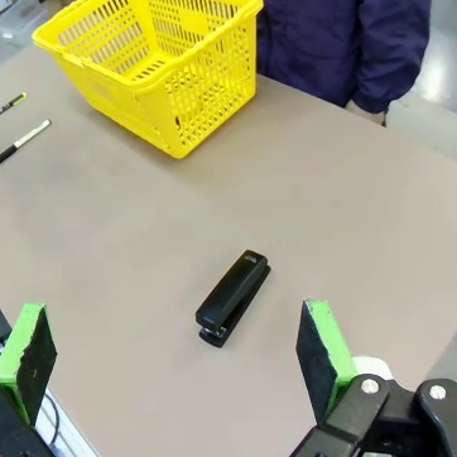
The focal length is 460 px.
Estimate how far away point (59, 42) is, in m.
0.82
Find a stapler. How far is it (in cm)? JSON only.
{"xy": [232, 298], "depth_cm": 50.3}
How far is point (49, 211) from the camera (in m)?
0.74
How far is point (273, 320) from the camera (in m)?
0.51
